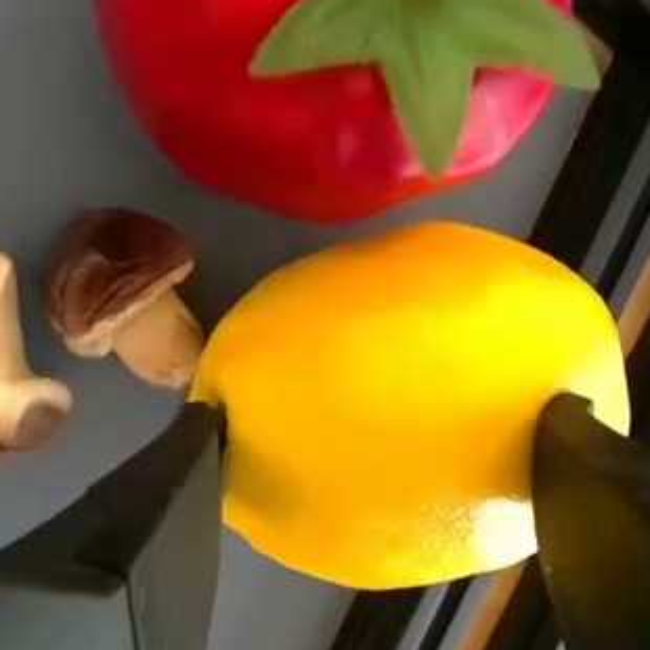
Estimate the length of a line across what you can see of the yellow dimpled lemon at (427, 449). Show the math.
True size ≈ 5.1 cm
Edges: (372, 238), (460, 575)
Apparent size = √((460 - 372)² + (575 - 238)²) = 348 px
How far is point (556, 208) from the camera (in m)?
0.16
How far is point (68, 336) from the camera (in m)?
0.11
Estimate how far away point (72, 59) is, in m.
0.11
